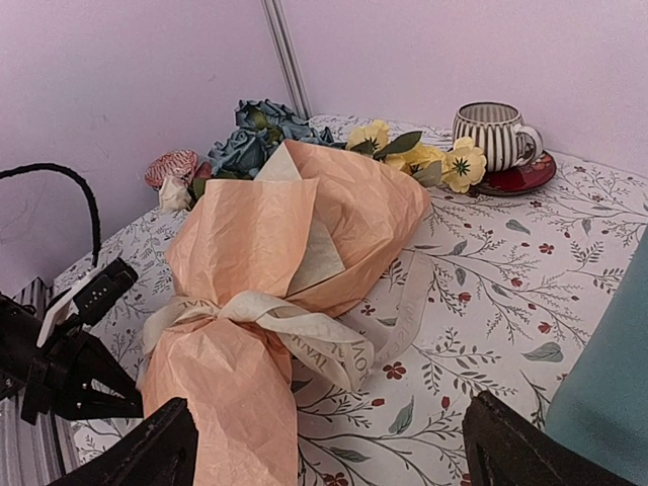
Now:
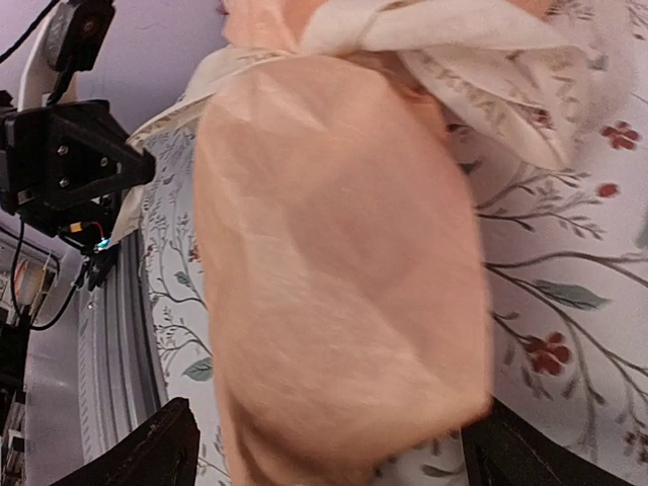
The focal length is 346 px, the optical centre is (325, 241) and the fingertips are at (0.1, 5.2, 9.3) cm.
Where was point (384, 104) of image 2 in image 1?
[262, 363]
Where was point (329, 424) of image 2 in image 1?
out of view
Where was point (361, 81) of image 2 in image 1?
[253, 347]
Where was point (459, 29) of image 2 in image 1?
[304, 331]
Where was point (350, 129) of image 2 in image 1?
[245, 374]
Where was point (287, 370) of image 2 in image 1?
[213, 476]
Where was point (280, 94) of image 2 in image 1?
[213, 348]
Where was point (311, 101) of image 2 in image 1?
[227, 355]
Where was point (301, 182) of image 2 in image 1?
[222, 399]
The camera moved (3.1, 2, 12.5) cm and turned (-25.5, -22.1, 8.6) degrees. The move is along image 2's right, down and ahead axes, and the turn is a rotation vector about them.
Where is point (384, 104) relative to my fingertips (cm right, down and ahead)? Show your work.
Same point in image 1: (262, 363)
Lens distortion: too large to triangulate
Depth ≈ 9.8 cm
Right of the camera ≈ 1.8 cm
Down from the camera ≈ -4.1 cm
From the fingertips = (right, down, depth) - fingertips = (1.8, -4.1, 9.8) - (0.1, 5.2, 9.3) = (1.7, -9.3, 0.5) cm
Would the fingertips close on that exact spot? no
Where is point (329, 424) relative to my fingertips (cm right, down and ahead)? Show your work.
Same point in image 1: out of view, so can't triangulate
Depth ≈ 7.5 cm
Right of the camera ≈ 0.1 cm
Down from the camera ≈ 4.4 cm
From the fingertips = (right, down, depth) - fingertips = (0.1, 4.4, 7.5) - (0.1, 5.2, 9.3) = (0.0, -0.8, -1.8) cm
Would the fingertips close on that exact spot? maybe
